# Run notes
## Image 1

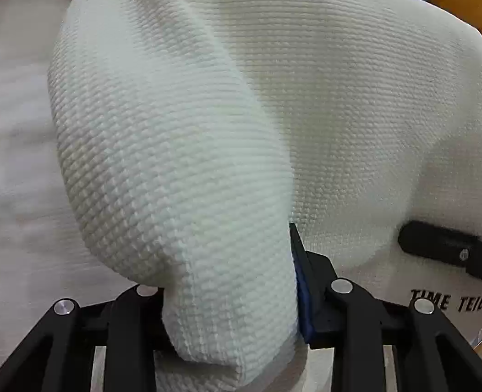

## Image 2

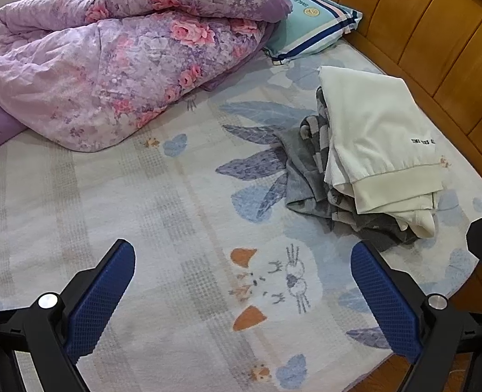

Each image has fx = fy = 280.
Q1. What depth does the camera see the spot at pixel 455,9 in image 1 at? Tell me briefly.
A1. Roughly 60.7 centimetres from the viewpoint.

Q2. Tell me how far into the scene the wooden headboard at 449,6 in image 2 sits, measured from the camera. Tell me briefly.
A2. Somewhere near 55.4 centimetres.

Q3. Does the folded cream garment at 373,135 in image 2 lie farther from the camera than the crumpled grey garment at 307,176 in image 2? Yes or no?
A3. No.

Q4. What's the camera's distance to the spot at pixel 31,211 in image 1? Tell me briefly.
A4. Close to 30.4 centimetres.

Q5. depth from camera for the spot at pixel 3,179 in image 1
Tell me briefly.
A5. Looks like 29.4 centimetres.

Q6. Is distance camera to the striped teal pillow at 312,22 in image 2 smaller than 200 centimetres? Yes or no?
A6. Yes.

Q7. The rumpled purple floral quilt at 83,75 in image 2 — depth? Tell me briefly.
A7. About 60.5 centimetres from the camera.

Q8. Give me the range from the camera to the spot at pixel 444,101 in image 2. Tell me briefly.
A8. Roughly 72.8 centimetres.

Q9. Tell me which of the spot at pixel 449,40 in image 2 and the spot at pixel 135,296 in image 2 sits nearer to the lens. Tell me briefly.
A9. Closer: the spot at pixel 135,296 in image 2

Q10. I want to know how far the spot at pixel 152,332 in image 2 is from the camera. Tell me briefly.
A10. Looks like 46.2 centimetres.

